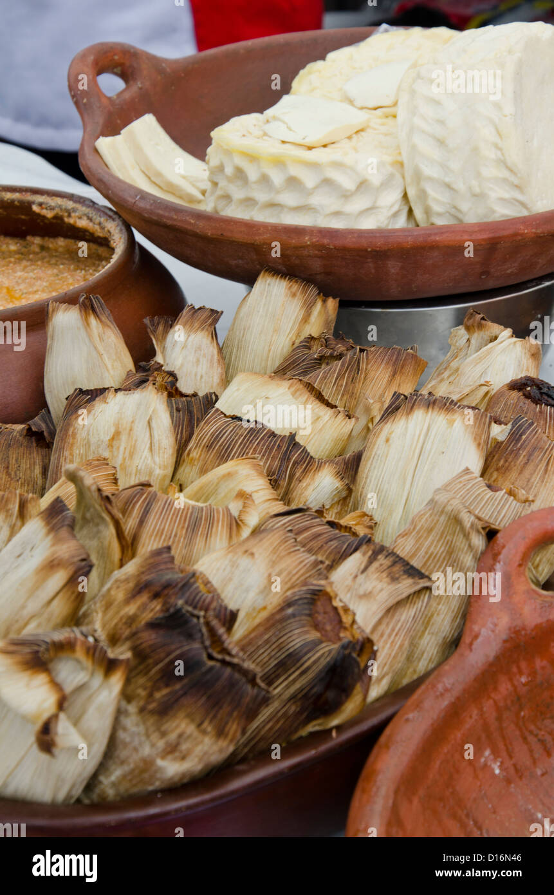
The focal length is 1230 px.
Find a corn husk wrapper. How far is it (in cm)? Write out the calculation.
Pixel: (176, 706)
Opposite edges: (121, 798), (223, 629)
Size in pixels = sqrt((223 - 121)^2 + (798 - 629)^2) = 197 px
Physical size: about 9.8 cm
Distance = focal length * physical size / size in pixels = 1230 * 9.8 / 197 = 61.2 cm
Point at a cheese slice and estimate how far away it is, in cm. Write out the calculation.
Pixel: (311, 121)
Opposite edges: (264, 120), (368, 121)
Size in pixels = sqrt((368 - 264)^2 + (121 - 120)^2) = 104 px
Physical size: about 8.0 cm
Distance = focal length * physical size / size in pixels = 1230 * 8.0 / 104 = 94.6 cm
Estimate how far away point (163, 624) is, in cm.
61.2
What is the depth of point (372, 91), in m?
1.004
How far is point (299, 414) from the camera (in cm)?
76.7
